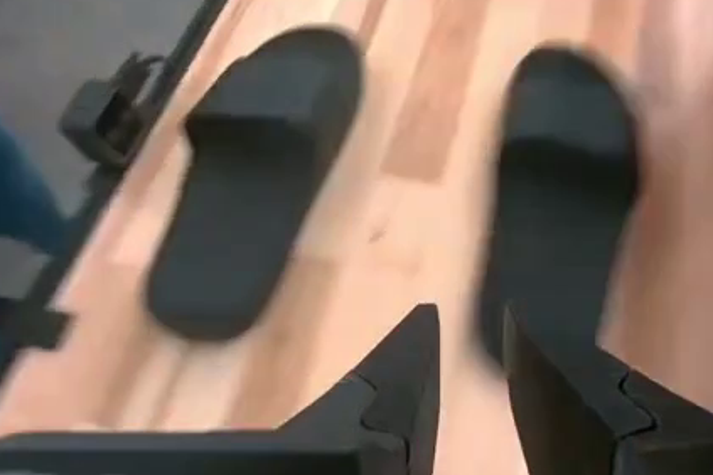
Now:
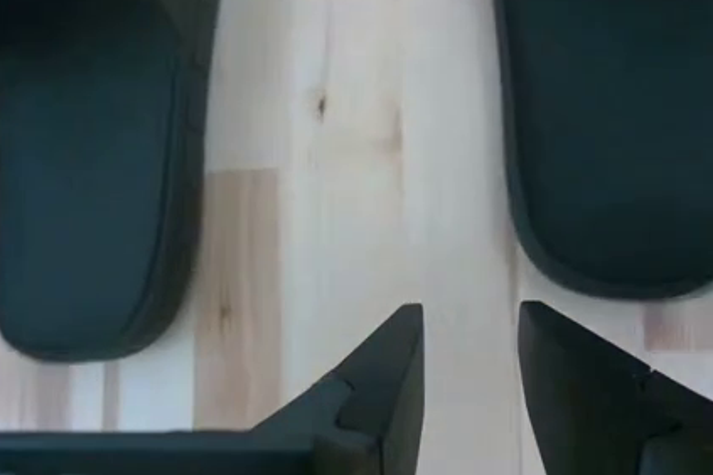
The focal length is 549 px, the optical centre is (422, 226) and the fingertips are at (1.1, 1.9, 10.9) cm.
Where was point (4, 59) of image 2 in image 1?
[206, 156]
